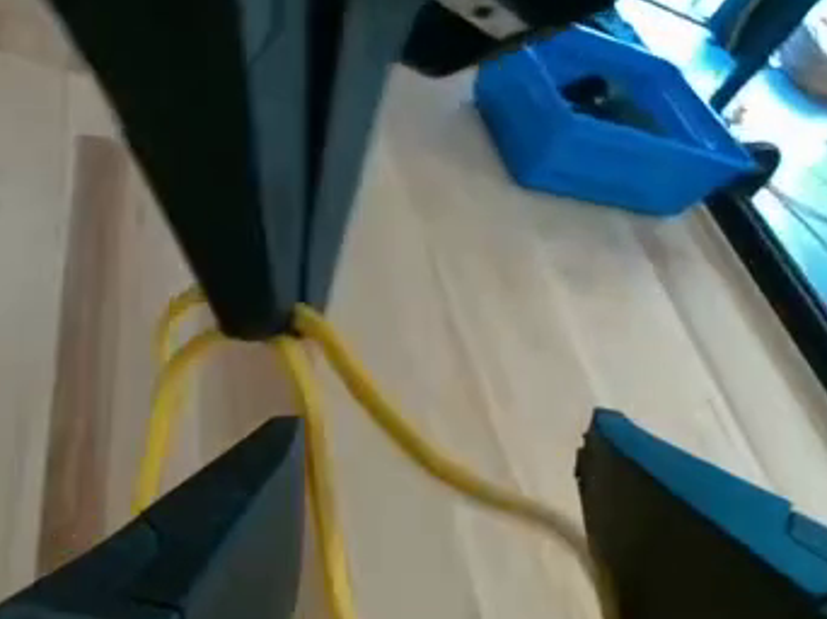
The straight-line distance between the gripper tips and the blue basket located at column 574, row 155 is 345 millimeters.
